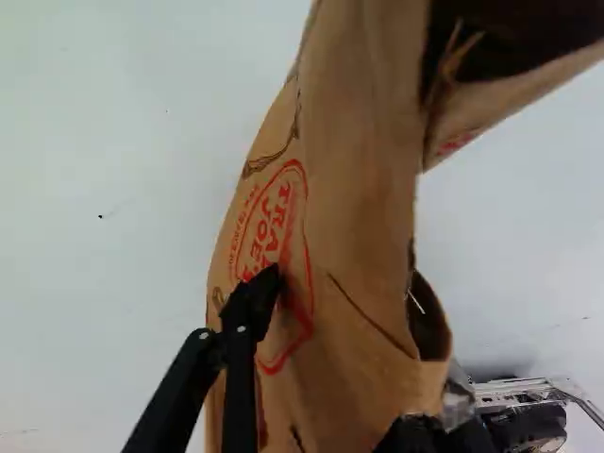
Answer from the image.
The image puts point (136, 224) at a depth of 15 inches.
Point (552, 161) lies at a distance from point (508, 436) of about 22 inches.
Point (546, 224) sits 16 inches from the camera.
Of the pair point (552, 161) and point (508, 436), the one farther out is point (508, 436).
